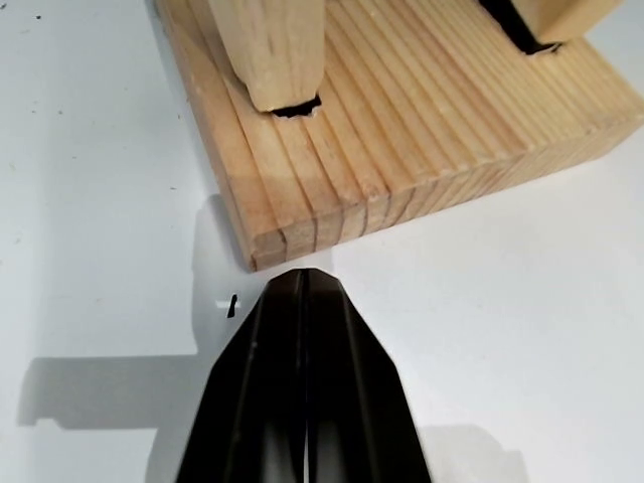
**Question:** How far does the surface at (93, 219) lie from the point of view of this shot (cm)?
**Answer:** 10.2 cm.

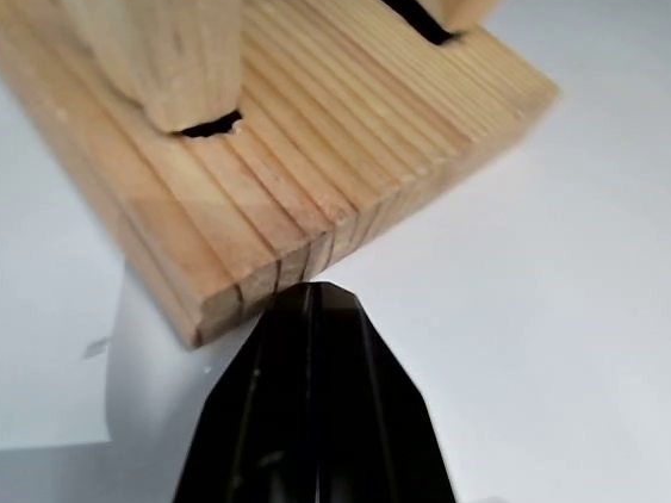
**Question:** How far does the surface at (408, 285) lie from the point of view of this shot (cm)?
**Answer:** 11.1 cm.

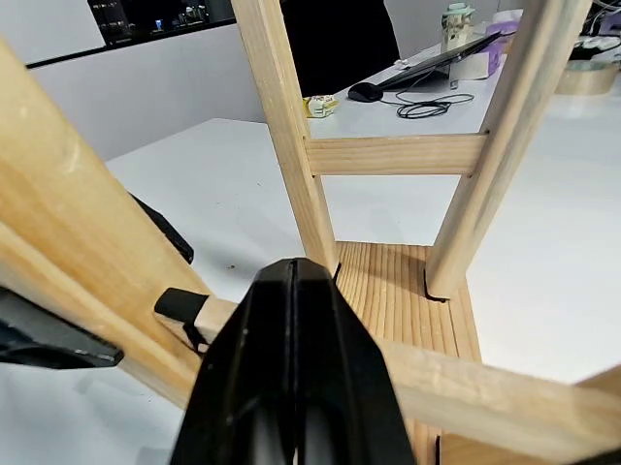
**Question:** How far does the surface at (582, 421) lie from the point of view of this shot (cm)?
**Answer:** 7.2 cm.

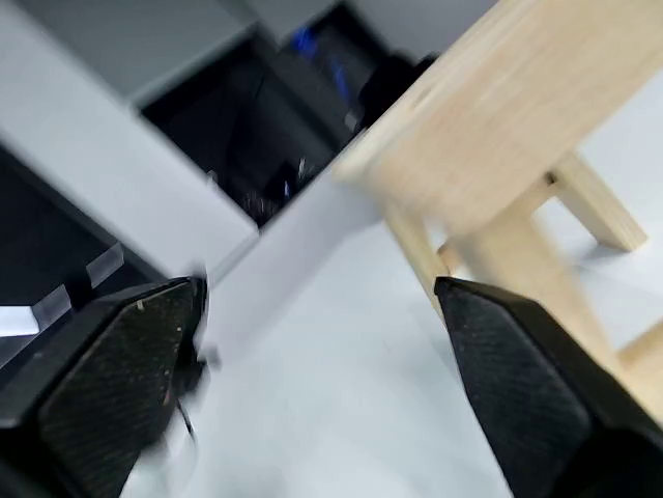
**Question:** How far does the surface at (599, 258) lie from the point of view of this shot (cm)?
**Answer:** 29.5 cm.

